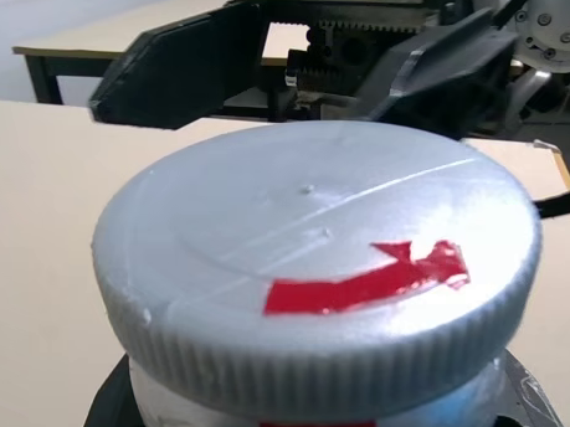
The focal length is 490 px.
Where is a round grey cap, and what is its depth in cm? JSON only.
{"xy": [248, 210], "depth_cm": 7.4}
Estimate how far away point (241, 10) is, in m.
0.180
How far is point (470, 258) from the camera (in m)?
0.062
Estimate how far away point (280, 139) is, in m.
0.091
